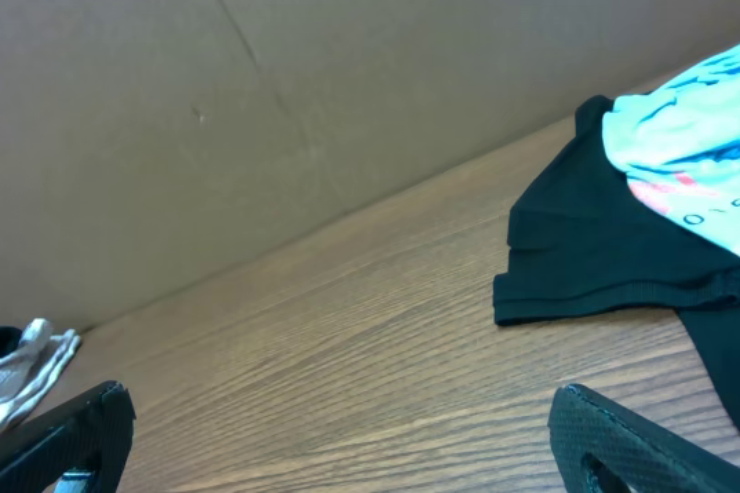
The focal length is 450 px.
> Where does the blue tee at pixel (718, 121) sit relative to the end effector, in its frame, along all three axes (metres)? A rough figure will do. Reply in plain English.
Shift 0.30 m right, 0.01 m up and 0.29 m forward.
> In this picture, the black shirt at pixel (607, 245) is left of the gripper or right? Reply in plain English.
For the black shirt at pixel (607, 245), it's right.
> please estimate depth for the black shirt at pixel (607, 245)
Answer in metres. A rough figure will do. Reply in plain English.
The black shirt at pixel (607, 245) sits about 0.33 m away.
